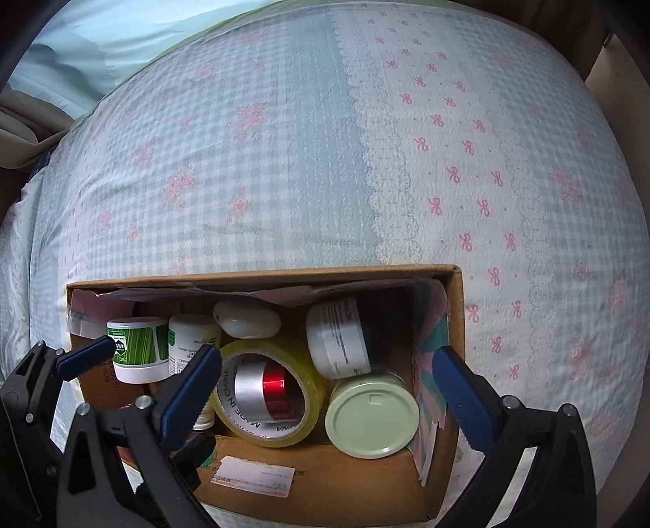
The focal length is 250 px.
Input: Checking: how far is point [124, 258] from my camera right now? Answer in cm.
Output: Roughly 23.8 cm.
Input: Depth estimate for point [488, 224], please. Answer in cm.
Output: Roughly 18.1 cm.
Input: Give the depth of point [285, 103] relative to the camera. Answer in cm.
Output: Roughly 21.3 cm.
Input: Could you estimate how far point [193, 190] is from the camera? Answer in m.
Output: Roughly 0.223 m.
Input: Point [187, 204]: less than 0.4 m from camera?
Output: Yep.
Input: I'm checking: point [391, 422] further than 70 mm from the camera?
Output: Yep.
